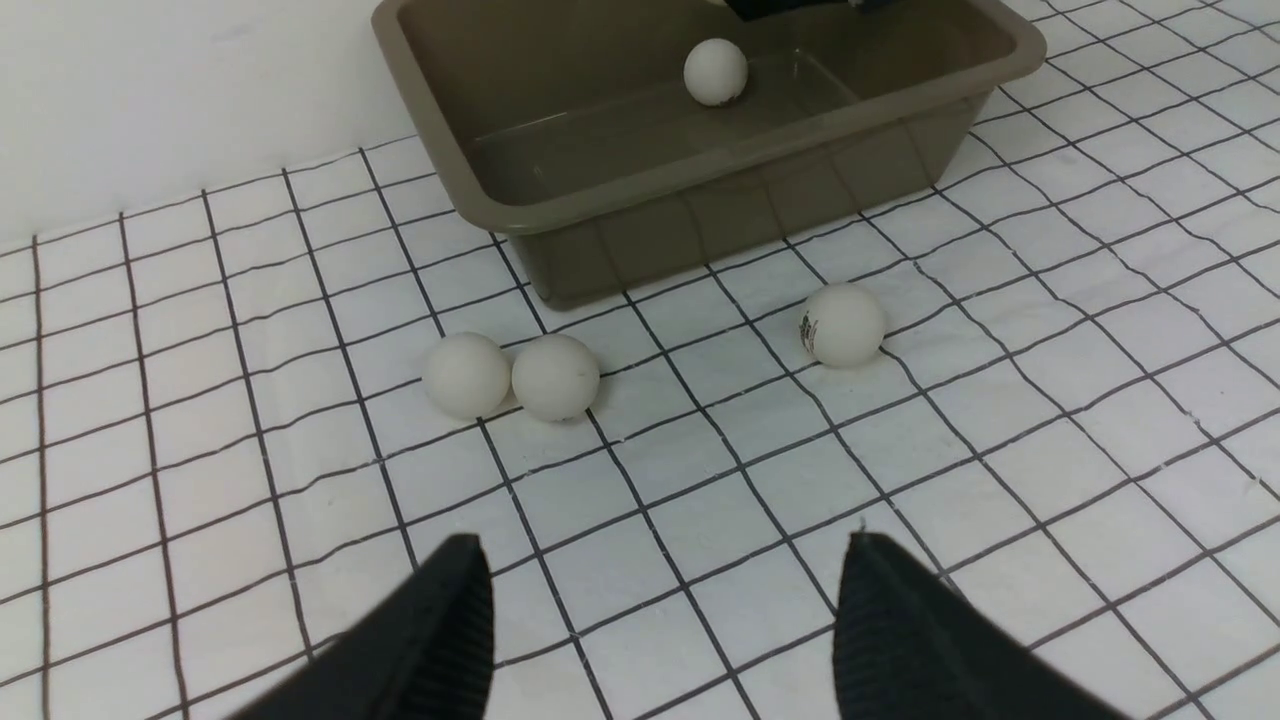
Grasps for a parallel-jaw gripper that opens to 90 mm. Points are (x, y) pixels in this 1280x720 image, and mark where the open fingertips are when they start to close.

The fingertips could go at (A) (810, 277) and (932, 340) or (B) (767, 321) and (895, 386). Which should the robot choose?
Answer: B

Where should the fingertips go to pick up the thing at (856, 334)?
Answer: [[777, 334], [900, 355]]

